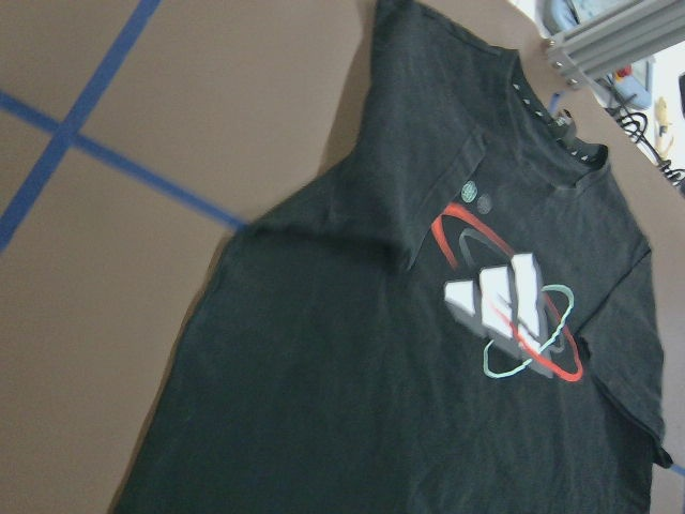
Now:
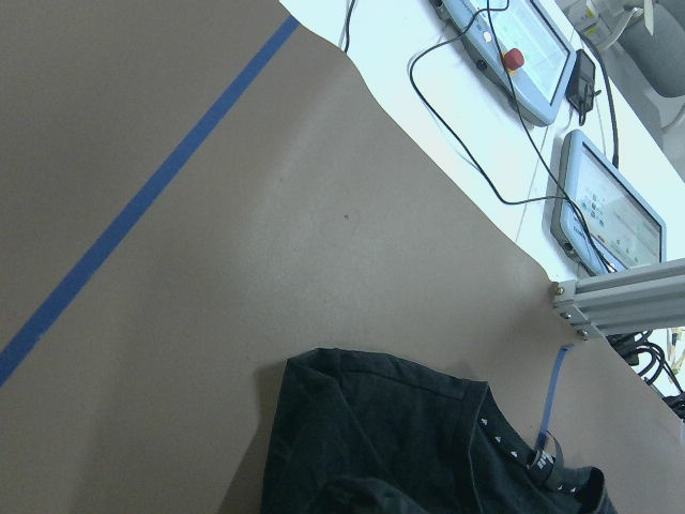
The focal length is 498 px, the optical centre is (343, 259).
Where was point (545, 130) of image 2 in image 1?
out of view
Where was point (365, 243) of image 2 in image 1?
out of view
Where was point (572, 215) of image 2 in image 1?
[562, 5]
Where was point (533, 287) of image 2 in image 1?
[528, 41]
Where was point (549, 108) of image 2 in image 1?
out of view
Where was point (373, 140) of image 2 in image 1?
out of view
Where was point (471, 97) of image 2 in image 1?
out of view
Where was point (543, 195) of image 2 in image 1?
out of view
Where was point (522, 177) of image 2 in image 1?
out of view
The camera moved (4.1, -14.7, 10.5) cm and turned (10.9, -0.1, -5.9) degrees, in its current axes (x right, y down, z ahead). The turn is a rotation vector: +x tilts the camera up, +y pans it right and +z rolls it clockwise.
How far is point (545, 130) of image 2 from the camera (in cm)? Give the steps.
Same point in image 1: out of view, so can't triangulate
Depth ~ 82.0 cm
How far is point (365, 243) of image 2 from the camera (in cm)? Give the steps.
Same point in image 1: out of view, so can't triangulate
Depth ~ 39.4 cm
